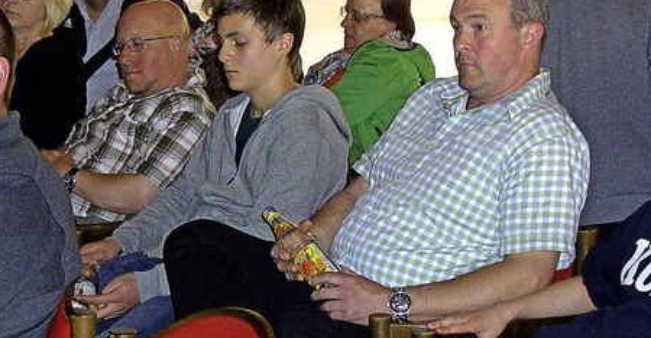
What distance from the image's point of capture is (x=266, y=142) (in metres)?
2.94

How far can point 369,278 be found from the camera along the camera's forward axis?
2.62 m

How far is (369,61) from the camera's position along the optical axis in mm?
4021

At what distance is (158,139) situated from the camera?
3437 millimetres

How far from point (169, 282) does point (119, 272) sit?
419mm

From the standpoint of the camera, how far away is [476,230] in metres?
2.54

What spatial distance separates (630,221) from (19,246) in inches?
41.8

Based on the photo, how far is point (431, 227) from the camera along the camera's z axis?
2568mm

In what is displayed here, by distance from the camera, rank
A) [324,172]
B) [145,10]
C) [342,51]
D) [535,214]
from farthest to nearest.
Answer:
1. [342,51]
2. [145,10]
3. [324,172]
4. [535,214]

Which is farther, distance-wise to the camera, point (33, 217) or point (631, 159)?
point (631, 159)

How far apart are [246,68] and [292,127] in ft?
0.80

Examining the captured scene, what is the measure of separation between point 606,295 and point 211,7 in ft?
9.60

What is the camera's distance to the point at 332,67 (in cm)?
442

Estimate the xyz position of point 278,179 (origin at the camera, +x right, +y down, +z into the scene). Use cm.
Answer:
(-10, 2, 285)

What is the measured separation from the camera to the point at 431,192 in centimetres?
260

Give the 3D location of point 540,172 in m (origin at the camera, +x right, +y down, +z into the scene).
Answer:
(0.41, 0.01, 2.45)

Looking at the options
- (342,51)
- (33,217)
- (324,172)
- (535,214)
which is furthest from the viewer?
(342,51)

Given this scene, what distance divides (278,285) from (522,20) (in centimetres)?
74

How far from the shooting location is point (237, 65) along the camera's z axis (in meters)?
3.05

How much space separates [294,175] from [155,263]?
0.42 m

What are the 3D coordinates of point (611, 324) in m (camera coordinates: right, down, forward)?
(0.48, 0.26, 2.17)

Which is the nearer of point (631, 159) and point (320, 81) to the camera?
point (631, 159)
